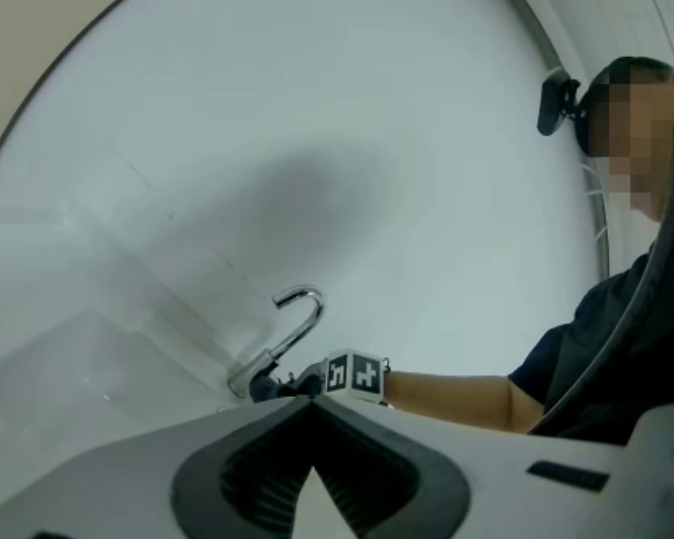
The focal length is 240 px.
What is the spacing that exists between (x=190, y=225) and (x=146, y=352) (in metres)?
0.249

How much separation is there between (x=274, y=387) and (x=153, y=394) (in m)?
0.219

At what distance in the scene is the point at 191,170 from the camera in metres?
0.412

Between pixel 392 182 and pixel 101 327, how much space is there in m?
0.662

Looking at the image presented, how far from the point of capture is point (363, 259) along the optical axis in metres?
0.581

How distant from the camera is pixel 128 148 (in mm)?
354

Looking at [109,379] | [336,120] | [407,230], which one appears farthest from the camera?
[407,230]

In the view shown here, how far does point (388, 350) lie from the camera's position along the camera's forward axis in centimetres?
64.7

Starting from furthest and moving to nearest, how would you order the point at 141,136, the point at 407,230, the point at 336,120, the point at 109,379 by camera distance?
the point at 407,230 → the point at 336,120 → the point at 141,136 → the point at 109,379

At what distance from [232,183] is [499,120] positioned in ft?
3.060

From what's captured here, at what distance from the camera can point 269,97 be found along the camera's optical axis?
1.461ft

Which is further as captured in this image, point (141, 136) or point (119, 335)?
point (141, 136)

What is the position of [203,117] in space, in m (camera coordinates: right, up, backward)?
(-0.259, 0.309, -0.403)

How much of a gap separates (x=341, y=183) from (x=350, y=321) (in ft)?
1.062

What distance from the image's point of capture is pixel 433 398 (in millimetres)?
344

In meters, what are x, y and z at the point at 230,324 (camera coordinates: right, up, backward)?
(-0.223, -0.117, -0.479)

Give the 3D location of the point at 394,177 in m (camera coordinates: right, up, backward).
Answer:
(0.144, 0.228, -0.587)

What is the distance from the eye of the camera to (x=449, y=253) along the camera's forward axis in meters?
0.690

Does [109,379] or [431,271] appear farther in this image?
[431,271]

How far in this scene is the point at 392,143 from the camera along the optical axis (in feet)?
1.888

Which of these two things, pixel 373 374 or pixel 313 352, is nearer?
pixel 373 374

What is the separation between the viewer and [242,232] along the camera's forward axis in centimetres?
46.7

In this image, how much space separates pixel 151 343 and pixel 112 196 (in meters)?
0.300
